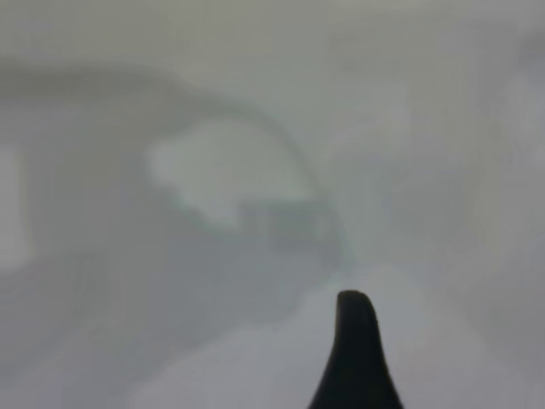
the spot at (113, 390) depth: 22 cm
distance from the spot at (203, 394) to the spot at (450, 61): 20 cm
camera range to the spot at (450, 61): 26 cm
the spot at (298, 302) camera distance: 25 cm
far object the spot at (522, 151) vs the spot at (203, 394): The spot at (522, 151)
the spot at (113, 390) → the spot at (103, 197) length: 8 cm
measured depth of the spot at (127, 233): 22 cm
